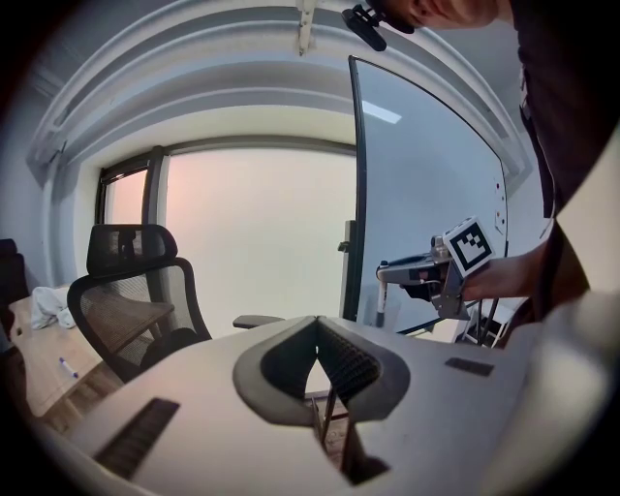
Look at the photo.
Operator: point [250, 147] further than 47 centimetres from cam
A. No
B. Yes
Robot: B. Yes
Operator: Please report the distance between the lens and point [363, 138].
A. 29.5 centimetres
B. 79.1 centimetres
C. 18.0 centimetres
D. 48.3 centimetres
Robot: A. 29.5 centimetres
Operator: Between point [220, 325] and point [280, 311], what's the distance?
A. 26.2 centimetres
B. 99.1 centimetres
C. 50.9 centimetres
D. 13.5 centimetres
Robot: C. 50.9 centimetres
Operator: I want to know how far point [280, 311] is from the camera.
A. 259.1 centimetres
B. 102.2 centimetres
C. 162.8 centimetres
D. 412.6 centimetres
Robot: B. 102.2 centimetres
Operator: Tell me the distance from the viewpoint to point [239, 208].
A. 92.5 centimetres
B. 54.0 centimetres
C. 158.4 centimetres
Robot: A. 92.5 centimetres
